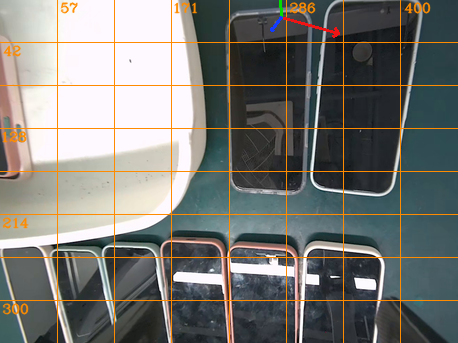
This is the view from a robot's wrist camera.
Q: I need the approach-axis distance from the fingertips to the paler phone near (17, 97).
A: approximately 208 millimetres
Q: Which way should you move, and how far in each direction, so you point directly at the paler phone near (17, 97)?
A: left by 277 millimetres, up by 50 millimetres
